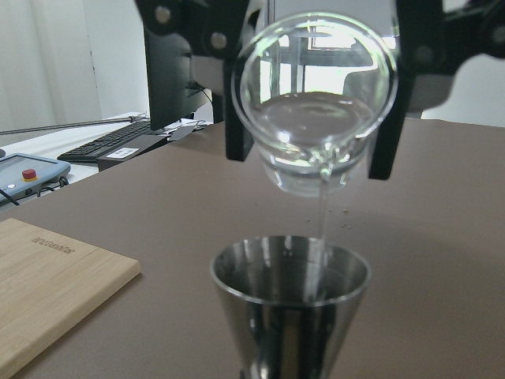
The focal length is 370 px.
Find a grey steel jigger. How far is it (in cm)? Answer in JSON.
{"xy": [289, 290], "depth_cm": 12.6}
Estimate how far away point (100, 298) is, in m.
0.383
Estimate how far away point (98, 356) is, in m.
0.326
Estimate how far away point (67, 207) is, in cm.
59.4
